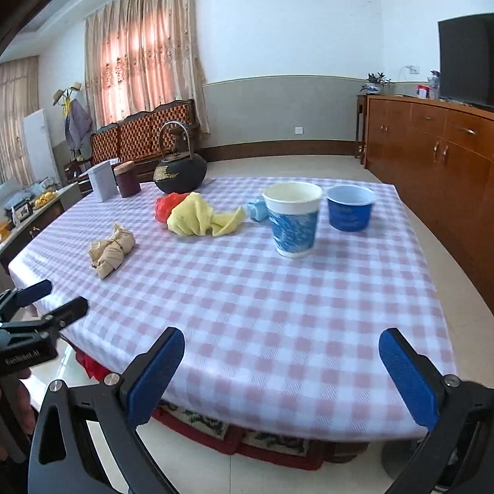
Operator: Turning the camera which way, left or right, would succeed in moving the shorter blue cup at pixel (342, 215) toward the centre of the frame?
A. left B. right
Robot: B
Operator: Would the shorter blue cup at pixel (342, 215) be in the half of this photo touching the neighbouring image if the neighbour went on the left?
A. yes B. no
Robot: B
